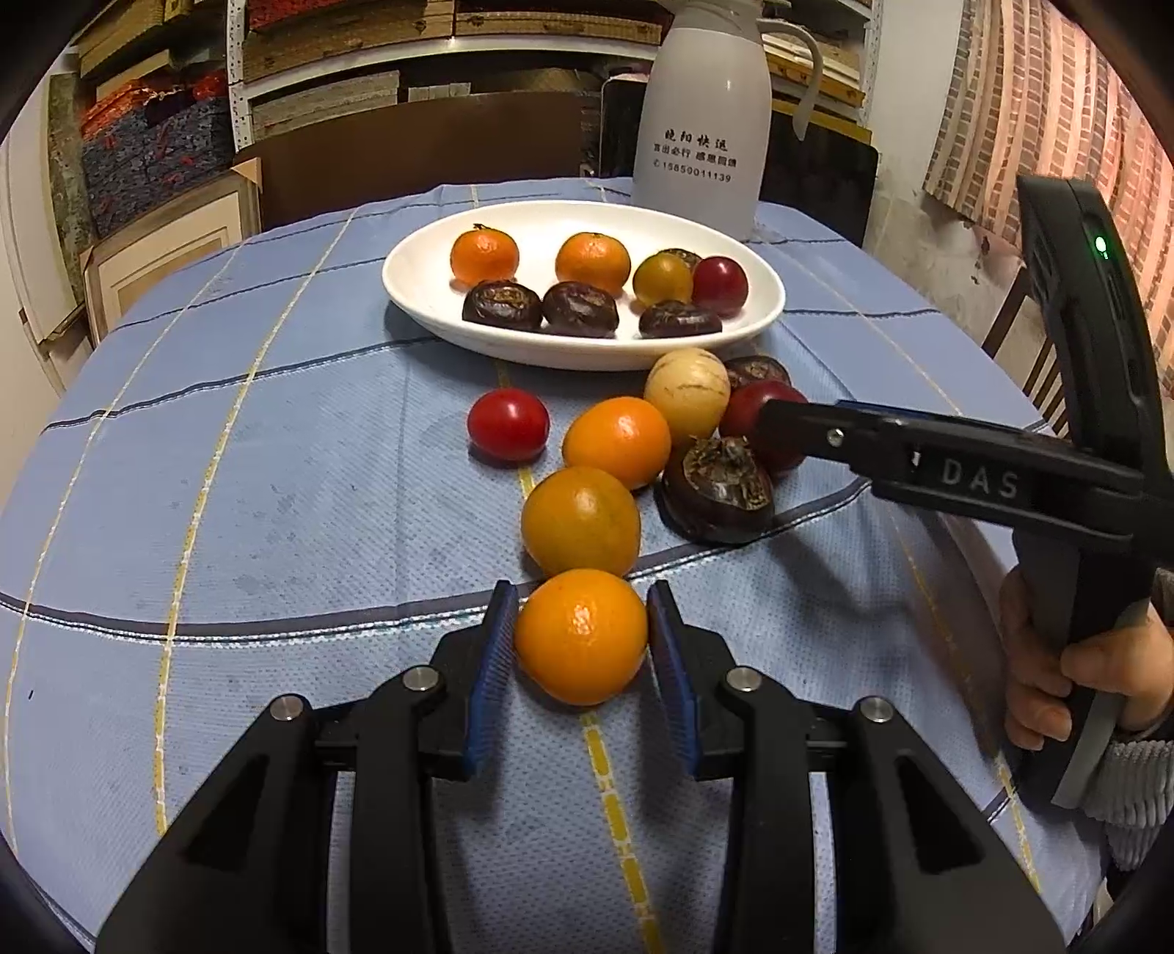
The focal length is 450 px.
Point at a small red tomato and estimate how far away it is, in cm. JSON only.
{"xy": [508, 424], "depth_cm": 16.7}
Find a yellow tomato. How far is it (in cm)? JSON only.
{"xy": [580, 522], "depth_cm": 12.7}
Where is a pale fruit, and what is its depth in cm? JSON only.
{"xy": [687, 393], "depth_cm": 16.7}
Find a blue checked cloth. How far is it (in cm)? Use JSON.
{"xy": [257, 478], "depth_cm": 17.0}
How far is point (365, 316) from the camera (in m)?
0.26
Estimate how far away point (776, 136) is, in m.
1.25
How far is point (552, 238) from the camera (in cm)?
33.7
